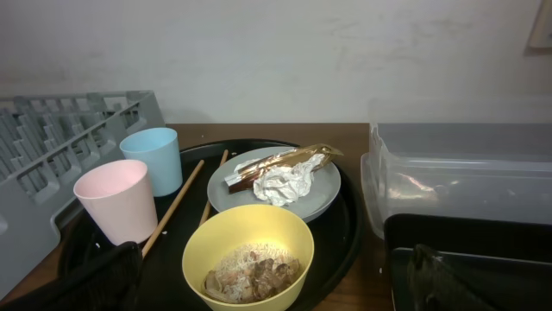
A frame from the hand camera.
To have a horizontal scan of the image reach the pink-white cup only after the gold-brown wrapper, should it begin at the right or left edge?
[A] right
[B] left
[A]
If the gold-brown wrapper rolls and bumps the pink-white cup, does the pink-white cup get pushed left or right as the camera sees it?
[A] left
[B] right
[A]
